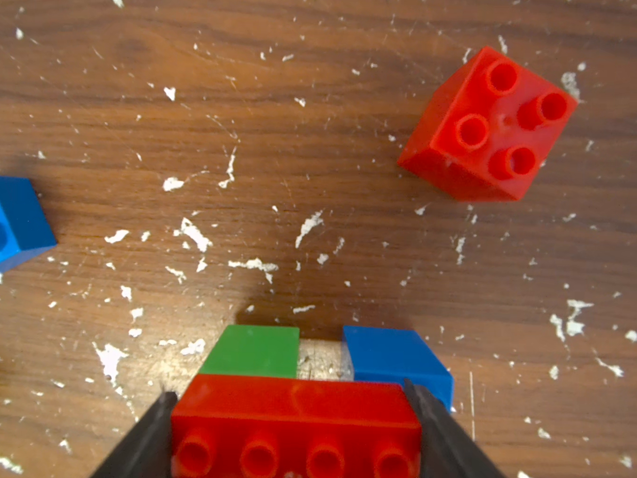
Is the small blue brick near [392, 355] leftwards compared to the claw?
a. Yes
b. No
b
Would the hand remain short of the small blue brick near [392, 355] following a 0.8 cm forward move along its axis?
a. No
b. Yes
b
